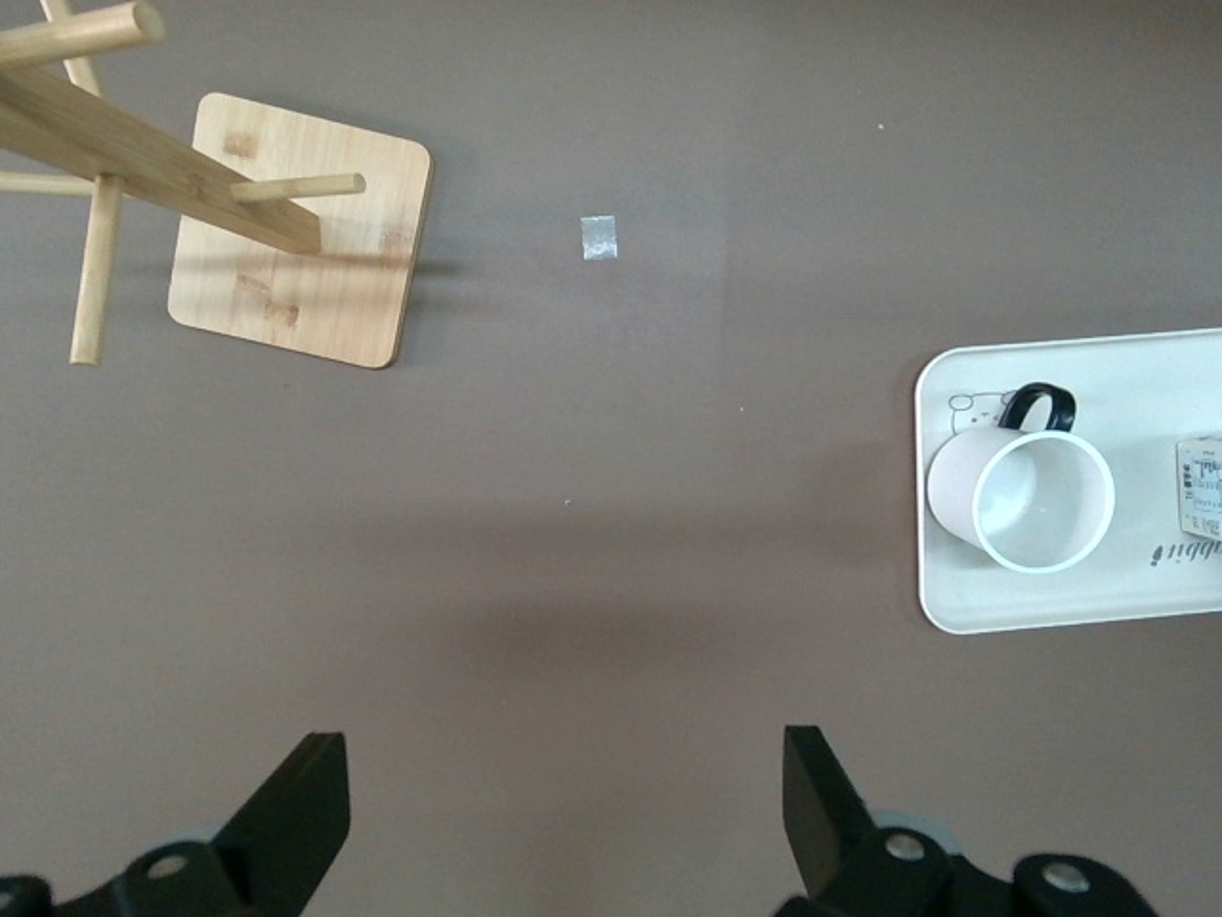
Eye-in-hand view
### Splitting the image down the middle, would the left piece hold less or more of the cup than the right piece?
Less.

### To slide the cup away from the centre of the photo, which side of it should I push, right or left?
Left.

